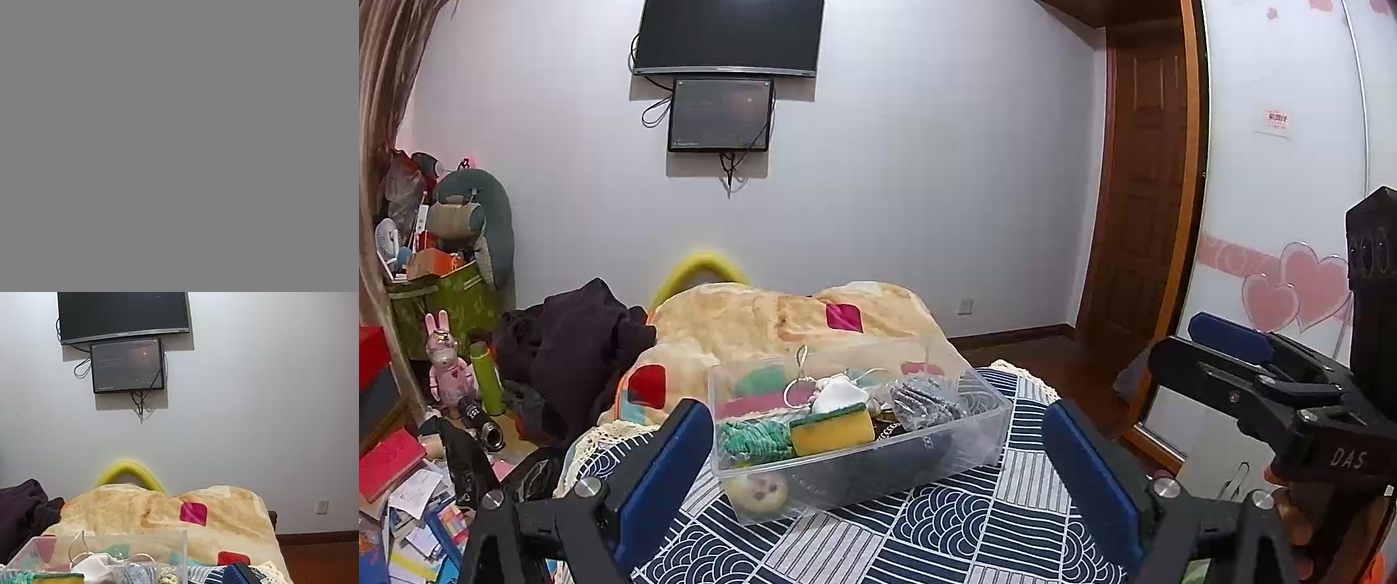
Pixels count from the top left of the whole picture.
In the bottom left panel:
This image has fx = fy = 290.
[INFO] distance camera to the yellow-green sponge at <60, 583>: 0.28 meters
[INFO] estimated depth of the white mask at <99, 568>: 0.34 meters
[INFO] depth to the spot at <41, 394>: 1.62 meters
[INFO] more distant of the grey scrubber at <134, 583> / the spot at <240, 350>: the spot at <240, 350>
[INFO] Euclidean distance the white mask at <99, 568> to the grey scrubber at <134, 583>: 0.08 meters
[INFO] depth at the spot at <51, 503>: 0.95 meters
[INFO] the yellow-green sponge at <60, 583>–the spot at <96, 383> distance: 1.40 meters
